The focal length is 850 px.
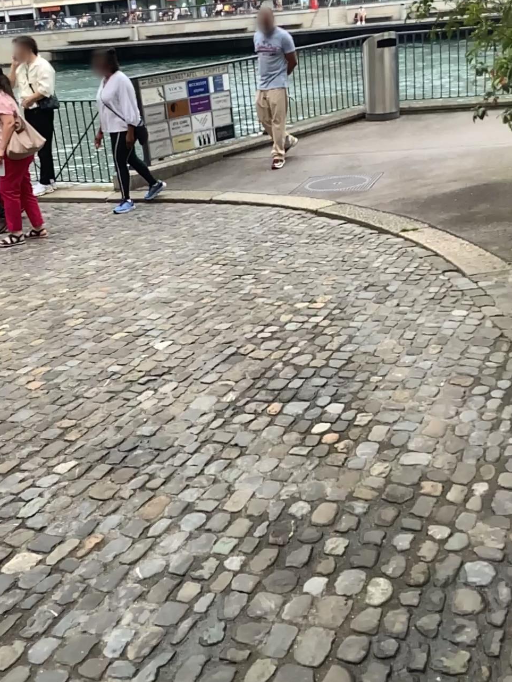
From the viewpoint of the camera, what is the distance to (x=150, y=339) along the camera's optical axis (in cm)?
466

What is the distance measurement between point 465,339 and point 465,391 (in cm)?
62

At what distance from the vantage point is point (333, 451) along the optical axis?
329cm

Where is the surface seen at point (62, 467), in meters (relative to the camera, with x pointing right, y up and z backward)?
(-0.76, -0.50, -3.35)

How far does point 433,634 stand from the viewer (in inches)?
89.7

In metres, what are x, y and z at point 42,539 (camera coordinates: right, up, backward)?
(-0.72, -0.66, -2.87)

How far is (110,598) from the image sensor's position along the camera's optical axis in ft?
8.32

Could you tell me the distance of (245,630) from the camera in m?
2.36

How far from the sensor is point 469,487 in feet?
9.70

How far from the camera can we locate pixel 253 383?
13.0ft

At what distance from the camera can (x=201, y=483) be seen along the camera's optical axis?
3134 millimetres

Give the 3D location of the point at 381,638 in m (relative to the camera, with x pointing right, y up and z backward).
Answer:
(0.34, -0.80, -2.28)

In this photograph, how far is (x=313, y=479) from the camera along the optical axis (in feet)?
10.2
